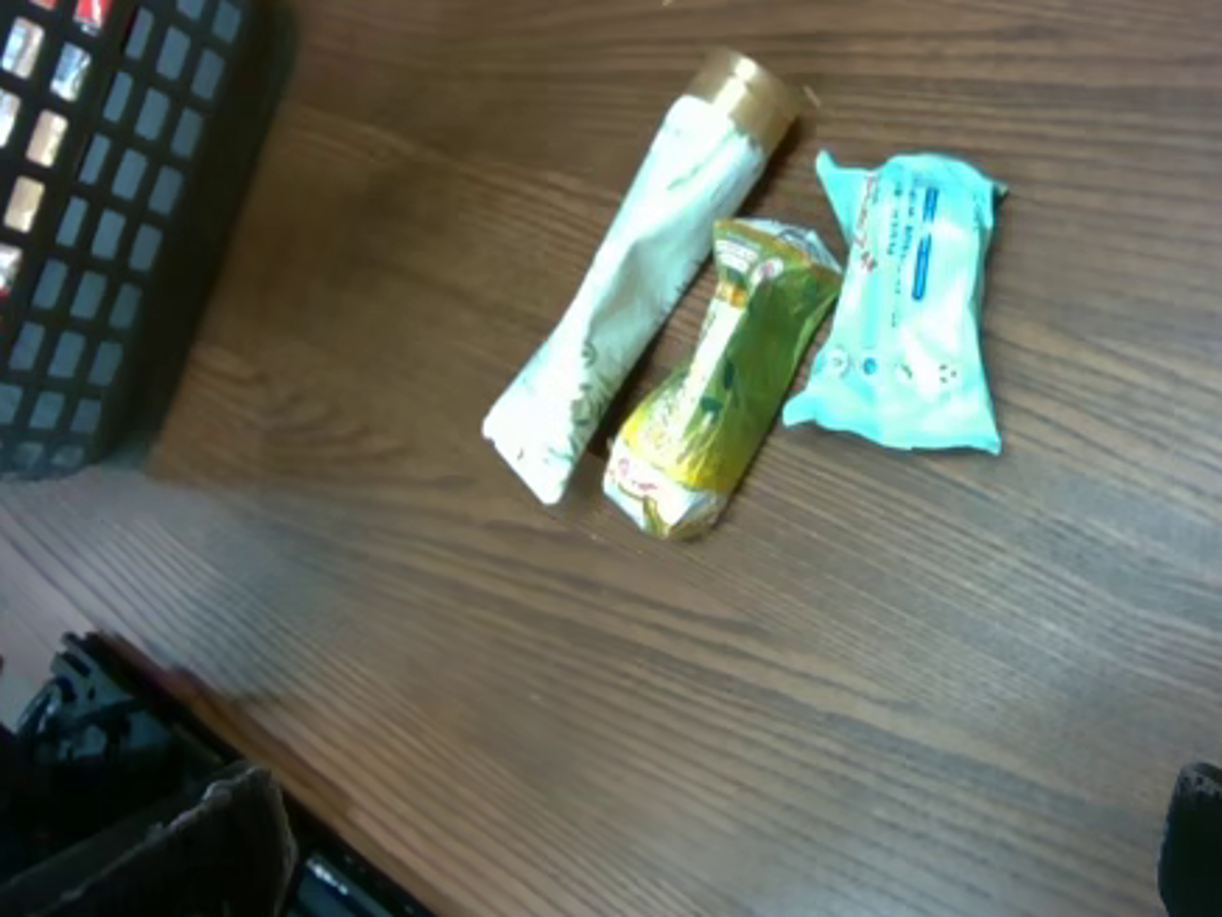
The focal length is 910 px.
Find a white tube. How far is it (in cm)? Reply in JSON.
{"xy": [722, 127], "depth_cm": 39.4}
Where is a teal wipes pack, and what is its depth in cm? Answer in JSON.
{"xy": [899, 384], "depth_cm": 35.9}
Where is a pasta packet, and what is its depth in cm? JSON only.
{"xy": [700, 426], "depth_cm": 37.0}
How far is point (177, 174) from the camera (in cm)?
53.2
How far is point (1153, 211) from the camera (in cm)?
35.3
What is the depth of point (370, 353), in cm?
51.8
